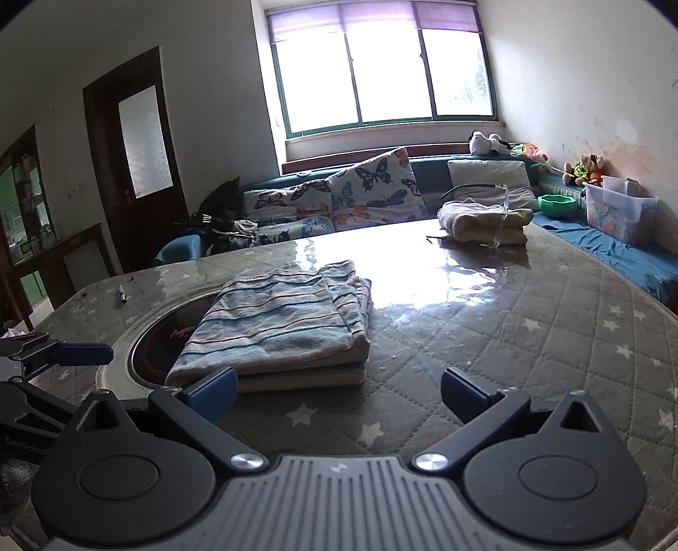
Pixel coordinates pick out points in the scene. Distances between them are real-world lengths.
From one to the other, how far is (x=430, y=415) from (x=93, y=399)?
215 mm

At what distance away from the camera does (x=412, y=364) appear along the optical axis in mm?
273

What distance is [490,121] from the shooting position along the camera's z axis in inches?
95.31

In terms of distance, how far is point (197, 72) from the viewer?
1.730 m

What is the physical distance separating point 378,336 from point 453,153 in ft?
8.012

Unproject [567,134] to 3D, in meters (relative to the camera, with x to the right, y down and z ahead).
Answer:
(1.637, -1.147, 1.591)

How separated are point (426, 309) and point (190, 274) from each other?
49.4 centimetres

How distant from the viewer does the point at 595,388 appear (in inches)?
7.48

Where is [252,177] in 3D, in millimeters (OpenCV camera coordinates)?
(-630, -849, 2129)

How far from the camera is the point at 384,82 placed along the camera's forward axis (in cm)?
242.6

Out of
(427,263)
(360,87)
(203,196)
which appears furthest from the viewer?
(360,87)

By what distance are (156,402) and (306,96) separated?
307.2 centimetres

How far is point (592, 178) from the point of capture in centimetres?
138.5

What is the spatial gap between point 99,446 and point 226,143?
2390 millimetres

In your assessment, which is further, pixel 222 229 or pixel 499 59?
pixel 499 59

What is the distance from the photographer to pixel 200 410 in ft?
0.295

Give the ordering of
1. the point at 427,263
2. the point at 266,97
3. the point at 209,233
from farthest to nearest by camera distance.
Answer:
1. the point at 266,97
2. the point at 209,233
3. the point at 427,263

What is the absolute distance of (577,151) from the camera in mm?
1552

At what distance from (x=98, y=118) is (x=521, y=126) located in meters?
3.784

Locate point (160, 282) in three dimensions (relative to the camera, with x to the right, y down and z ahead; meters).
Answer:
(-0.391, -0.027, 0.611)

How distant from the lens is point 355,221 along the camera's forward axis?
189.0 cm

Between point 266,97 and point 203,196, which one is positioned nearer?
point 266,97
